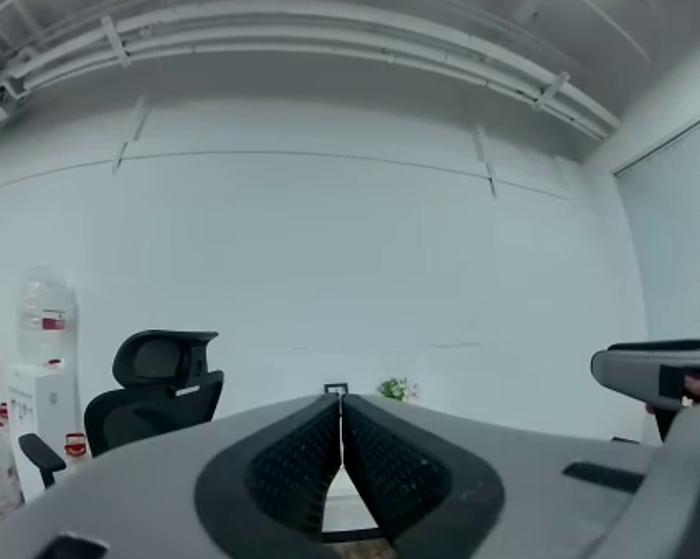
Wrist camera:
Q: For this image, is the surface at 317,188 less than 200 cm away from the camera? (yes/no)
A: Yes
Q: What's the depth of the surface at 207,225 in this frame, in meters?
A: ~1.216 m
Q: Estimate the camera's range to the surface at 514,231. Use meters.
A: ~1.554 m
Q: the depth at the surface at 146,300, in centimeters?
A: ~107.8 cm
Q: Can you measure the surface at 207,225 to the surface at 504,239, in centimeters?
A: ~183.3 cm
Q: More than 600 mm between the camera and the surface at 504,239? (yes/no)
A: Yes
